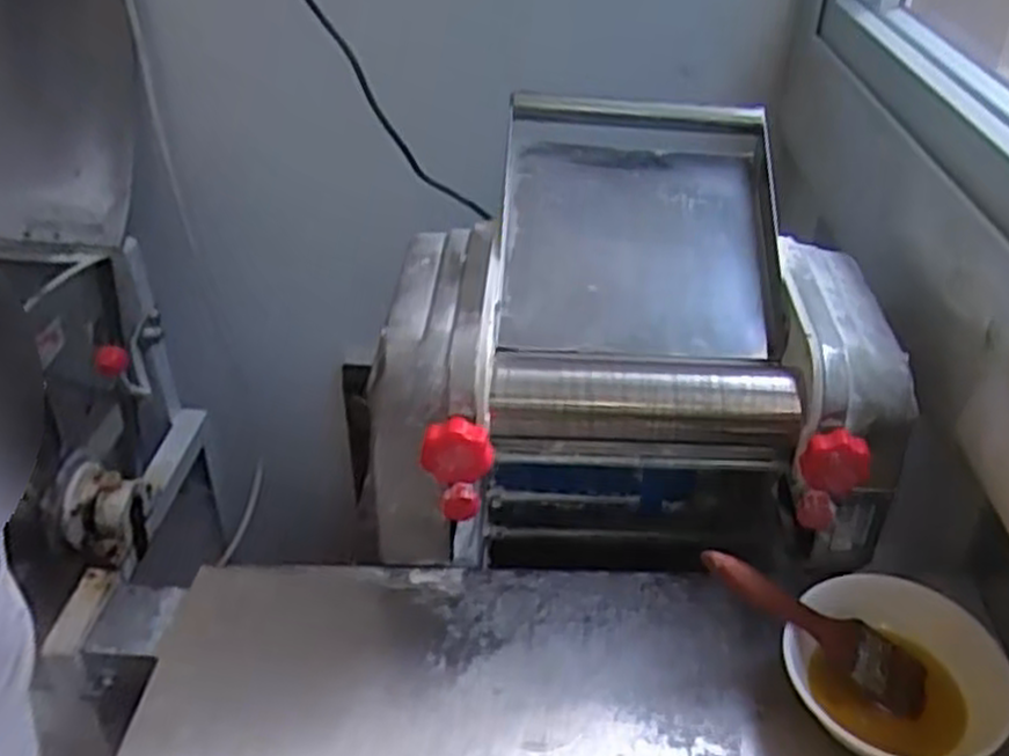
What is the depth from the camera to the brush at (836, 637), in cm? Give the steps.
Edge pixels: (702, 552), (924, 700)
True size parallel to the image plane ≈ 18.2 cm
Size in the image = √((924 - 702)² + (700 - 552)²) = 267 px
Focal length ≈ 910 px
Depth = focal length · true size / size in the image = 910 · 18.2 / 267 = 62.0 cm
